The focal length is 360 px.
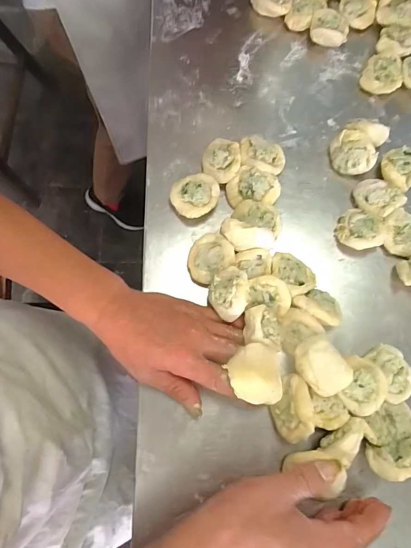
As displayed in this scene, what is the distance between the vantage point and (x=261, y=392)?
0.323 m

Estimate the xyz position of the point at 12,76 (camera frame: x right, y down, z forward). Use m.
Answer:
(-0.777, -0.797, 1.456)

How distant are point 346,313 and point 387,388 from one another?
88mm

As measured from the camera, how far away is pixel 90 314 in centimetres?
35.0

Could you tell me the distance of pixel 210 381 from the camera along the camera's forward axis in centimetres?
33.9

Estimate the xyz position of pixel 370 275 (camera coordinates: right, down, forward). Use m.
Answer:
(0.191, 0.002, 0.415)

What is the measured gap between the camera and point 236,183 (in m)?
0.423

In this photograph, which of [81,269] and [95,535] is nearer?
[81,269]

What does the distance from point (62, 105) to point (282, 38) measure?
127.2 centimetres

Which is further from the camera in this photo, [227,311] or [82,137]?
[82,137]

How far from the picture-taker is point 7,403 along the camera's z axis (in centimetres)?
35.5

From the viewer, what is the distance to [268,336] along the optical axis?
0.353 m

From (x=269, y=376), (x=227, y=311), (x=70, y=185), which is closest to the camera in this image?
(x=269, y=376)

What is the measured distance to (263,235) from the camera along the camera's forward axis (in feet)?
1.257

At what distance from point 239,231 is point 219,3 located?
1.246ft

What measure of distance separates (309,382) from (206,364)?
0.104 m

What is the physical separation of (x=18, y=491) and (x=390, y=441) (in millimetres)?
348

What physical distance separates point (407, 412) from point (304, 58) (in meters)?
0.461

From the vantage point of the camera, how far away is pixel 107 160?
1100 millimetres

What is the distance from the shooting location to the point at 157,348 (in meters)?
0.336

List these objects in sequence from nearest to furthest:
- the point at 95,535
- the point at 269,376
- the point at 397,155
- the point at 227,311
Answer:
the point at 269,376
the point at 227,311
the point at 397,155
the point at 95,535

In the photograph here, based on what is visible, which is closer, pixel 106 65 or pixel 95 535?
pixel 95 535

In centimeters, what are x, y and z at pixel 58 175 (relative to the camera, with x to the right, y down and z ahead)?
(-59.1, -39.7, 145.4)
